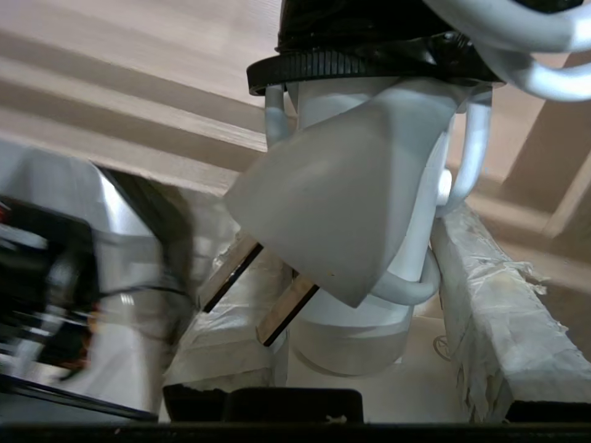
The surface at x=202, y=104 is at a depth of 43.5cm.
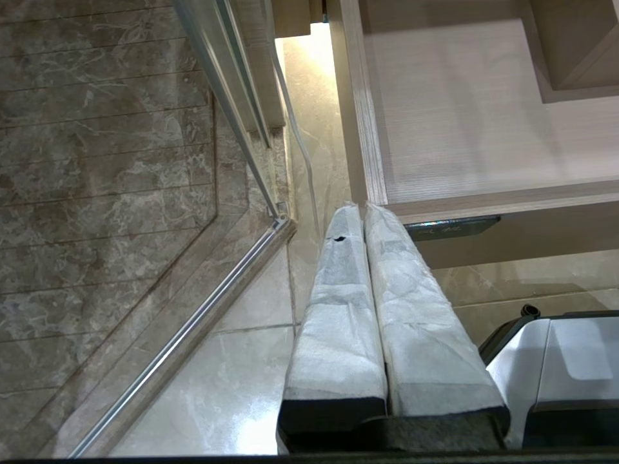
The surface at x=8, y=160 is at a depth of 76.5cm.
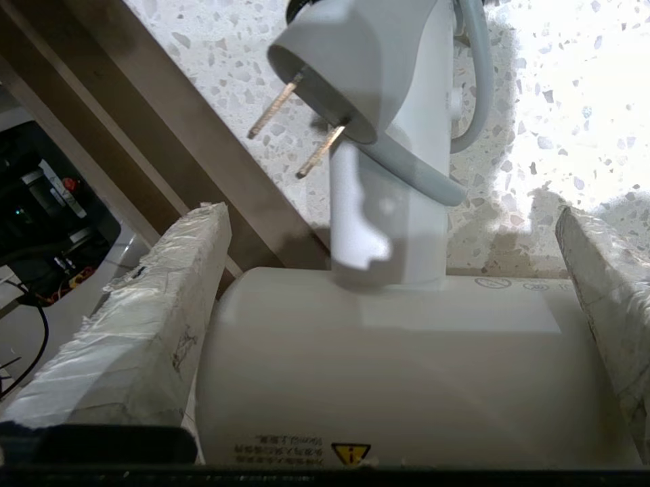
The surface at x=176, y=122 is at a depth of 73.7cm.
